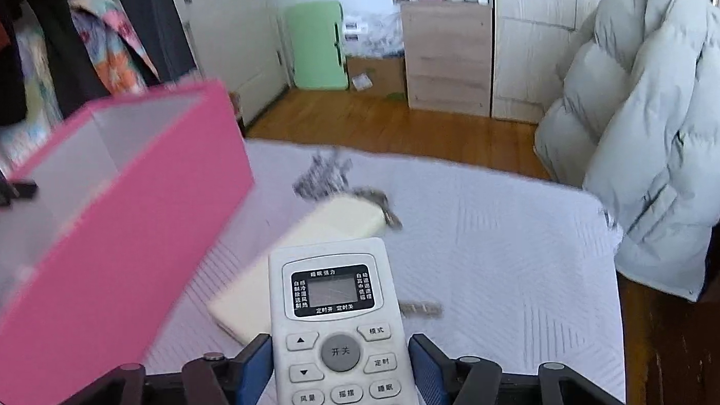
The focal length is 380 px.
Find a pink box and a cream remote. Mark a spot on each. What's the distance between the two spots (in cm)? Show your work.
Pink box: at (60, 289), depth ≈ 17.2 cm
Cream remote: at (346, 390), depth ≈ 11.7 cm
Difference across the image ≈ 16.1 cm
Depth difference = 17.2 - 11.7 = 5.5 cm
Straight-line distance = sqrt(difference across the image^2 + depth difference^2) = sqrt(16.1^2 + 5.5^2) = 17.0 cm
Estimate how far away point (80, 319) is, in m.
0.188
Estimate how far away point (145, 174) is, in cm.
21.9
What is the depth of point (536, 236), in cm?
26.7
